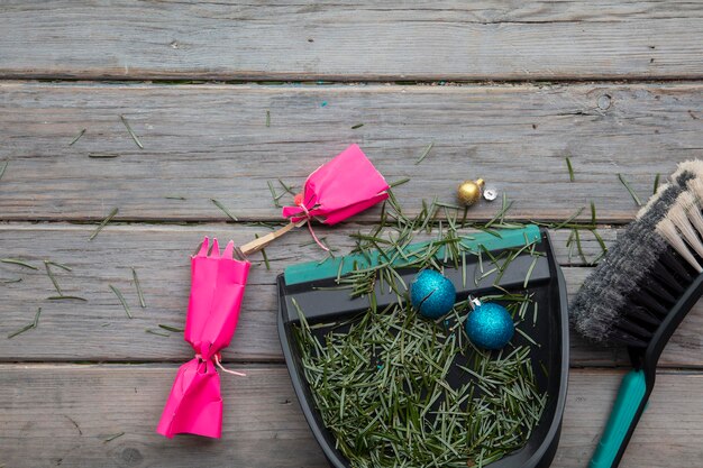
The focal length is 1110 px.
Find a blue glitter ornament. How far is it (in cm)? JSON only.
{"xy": [489, 324], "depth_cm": 88.9}
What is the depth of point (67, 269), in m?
0.96
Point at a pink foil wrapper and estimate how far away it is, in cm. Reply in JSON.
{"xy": [206, 342], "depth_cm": 93.1}
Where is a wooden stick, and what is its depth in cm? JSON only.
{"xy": [268, 238], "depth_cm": 94.7}
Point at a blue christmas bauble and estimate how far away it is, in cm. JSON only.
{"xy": [432, 294], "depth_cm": 89.0}
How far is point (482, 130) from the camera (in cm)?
95.5
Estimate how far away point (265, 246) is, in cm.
95.4
